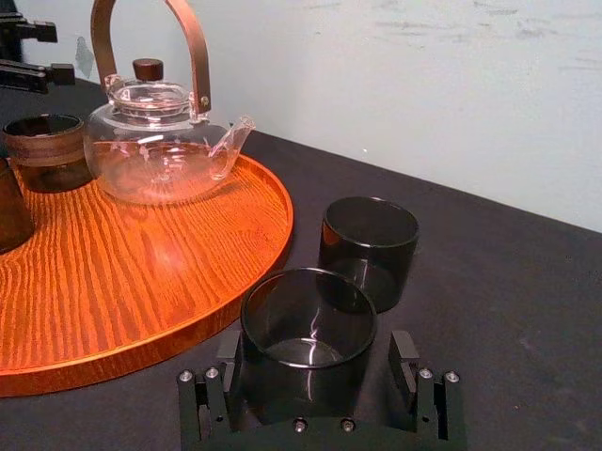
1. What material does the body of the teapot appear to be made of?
Clear glass
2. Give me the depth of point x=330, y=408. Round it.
18 centimetres
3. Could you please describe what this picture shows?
The picture shows a gripper positioned around a dark, translucent cup on a dark surface, with another similar cup behind it and a round wooden tray to the left holding a clear teapot and other cups.
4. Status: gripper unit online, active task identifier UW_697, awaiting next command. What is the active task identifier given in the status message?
UW_697
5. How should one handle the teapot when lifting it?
Gently, by its overhead handle
